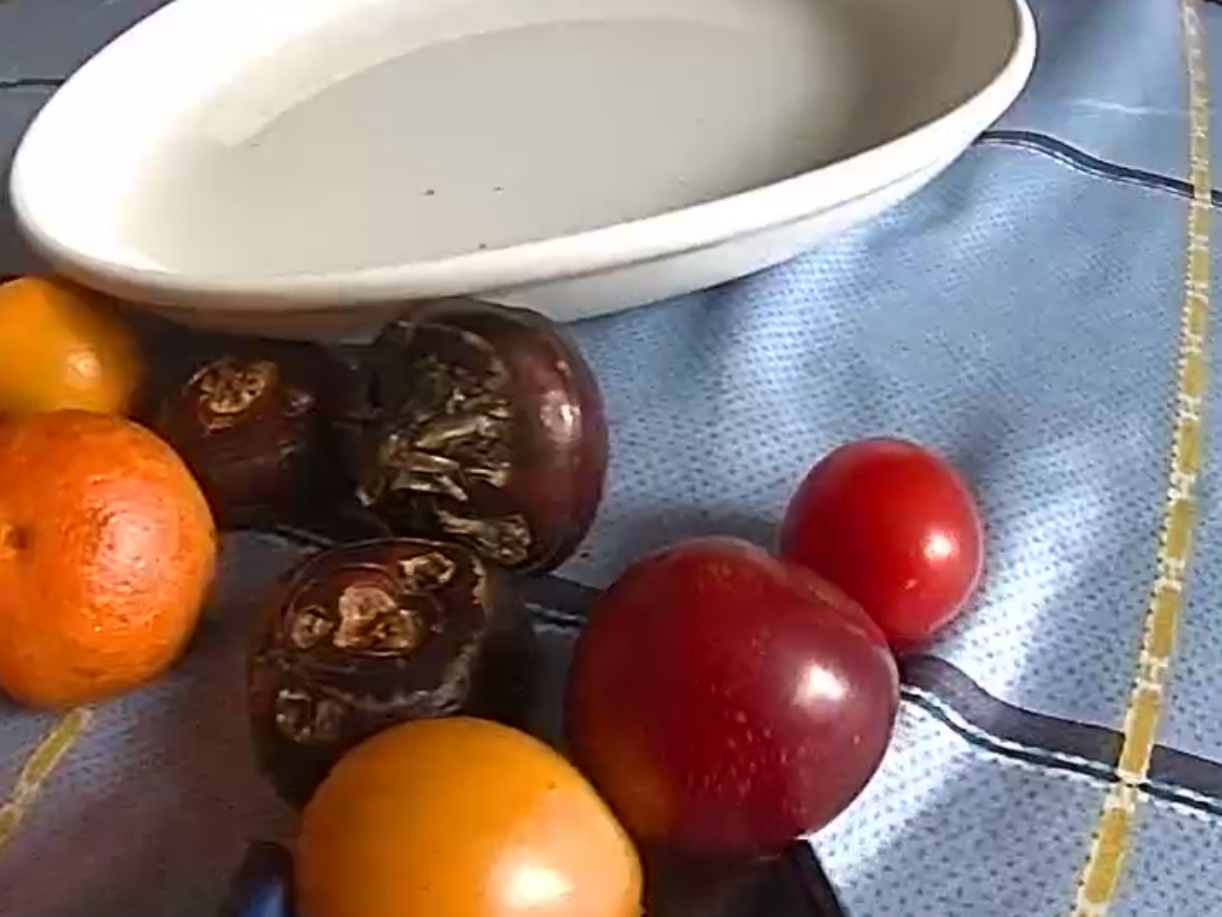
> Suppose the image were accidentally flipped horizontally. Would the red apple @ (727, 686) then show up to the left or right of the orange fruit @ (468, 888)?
Left.
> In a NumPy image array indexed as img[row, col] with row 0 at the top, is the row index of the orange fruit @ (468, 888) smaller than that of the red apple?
No.
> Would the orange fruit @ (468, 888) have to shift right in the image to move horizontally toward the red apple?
Yes.
